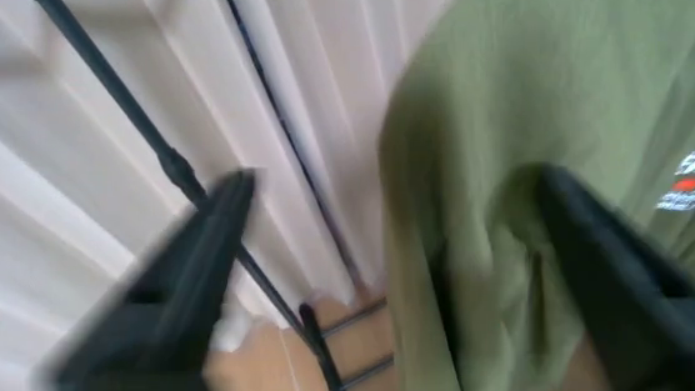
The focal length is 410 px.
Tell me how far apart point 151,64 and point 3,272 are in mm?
488

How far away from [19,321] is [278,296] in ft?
1.71

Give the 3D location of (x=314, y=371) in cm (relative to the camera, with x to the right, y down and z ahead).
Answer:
(-9.4, 49.6, 114.9)

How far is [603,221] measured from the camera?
124 mm

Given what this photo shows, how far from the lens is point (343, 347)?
46.23 inches

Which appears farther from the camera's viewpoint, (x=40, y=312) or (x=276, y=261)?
(x=276, y=261)

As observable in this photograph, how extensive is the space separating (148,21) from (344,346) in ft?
3.07

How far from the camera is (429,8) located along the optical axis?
2.385ft

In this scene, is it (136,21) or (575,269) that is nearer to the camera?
(575,269)

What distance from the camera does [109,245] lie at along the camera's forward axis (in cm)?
80.1

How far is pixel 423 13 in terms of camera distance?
725mm

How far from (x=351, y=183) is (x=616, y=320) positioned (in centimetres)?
84.2

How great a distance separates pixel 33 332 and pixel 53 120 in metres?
0.53

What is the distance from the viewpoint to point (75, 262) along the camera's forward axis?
2.814ft

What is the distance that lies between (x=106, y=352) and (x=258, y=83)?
611 millimetres

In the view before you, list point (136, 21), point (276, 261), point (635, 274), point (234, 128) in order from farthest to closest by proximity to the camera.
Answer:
point (276, 261) > point (234, 128) > point (136, 21) > point (635, 274)

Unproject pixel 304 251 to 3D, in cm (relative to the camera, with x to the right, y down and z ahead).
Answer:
(-11.5, 14.8, 108.2)

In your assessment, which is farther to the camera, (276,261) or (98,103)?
(276,261)

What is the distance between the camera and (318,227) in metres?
0.95

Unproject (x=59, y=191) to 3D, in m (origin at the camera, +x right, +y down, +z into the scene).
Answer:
(-0.461, -0.006, 0.665)

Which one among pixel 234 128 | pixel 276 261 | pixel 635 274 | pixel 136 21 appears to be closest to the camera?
pixel 635 274

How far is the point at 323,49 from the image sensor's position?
2.341 ft

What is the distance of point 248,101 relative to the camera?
0.69 metres
